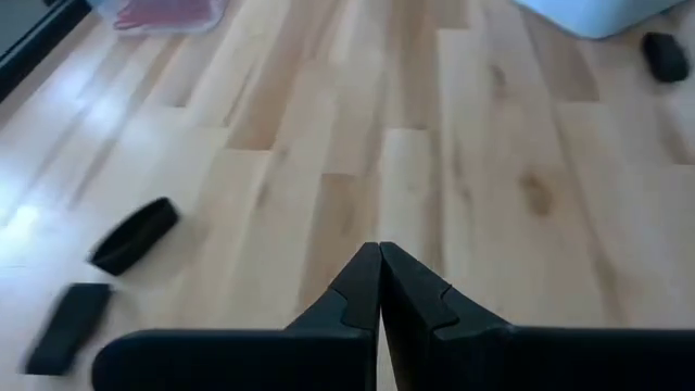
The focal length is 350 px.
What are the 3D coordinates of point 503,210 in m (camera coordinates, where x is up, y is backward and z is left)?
(-0.008, -0.236, -0.103)

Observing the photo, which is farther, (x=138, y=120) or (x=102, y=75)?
(x=102, y=75)

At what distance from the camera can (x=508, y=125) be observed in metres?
0.278

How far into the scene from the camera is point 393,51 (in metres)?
0.340

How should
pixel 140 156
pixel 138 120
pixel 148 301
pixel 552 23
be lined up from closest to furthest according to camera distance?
1. pixel 148 301
2. pixel 140 156
3. pixel 138 120
4. pixel 552 23

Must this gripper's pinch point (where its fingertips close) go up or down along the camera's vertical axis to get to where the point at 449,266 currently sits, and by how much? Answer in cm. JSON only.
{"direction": "down", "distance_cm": 2.3}

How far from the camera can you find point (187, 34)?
37.7 cm

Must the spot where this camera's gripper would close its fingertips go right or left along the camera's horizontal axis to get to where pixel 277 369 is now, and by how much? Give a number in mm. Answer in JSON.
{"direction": "left", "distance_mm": 17}

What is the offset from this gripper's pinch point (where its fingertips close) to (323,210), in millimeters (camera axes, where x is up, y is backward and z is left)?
(11, -134, 29)

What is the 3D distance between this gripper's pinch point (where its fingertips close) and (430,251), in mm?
121

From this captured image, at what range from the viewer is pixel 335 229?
23.4cm

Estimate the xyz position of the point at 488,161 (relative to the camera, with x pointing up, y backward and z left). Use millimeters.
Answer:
(27, -259, -102)

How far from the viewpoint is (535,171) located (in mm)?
252

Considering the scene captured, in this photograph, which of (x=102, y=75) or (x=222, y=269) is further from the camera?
(x=102, y=75)

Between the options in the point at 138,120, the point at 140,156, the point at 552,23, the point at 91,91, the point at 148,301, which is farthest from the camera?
the point at 552,23

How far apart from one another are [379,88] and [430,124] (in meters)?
0.061

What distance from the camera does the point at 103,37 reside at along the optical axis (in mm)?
381

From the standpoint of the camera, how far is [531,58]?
32.4 cm

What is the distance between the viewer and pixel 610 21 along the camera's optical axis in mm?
315

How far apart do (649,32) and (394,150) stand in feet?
0.952

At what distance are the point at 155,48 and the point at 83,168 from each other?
0.161m

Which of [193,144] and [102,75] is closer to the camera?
[193,144]

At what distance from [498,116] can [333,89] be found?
5.58 inches

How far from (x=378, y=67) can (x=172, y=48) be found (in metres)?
0.217

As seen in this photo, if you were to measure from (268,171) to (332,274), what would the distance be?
0.318ft

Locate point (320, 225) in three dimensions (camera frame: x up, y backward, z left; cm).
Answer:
(-1.8, -23.7, 1.9)

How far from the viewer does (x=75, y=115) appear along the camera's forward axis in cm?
31.2
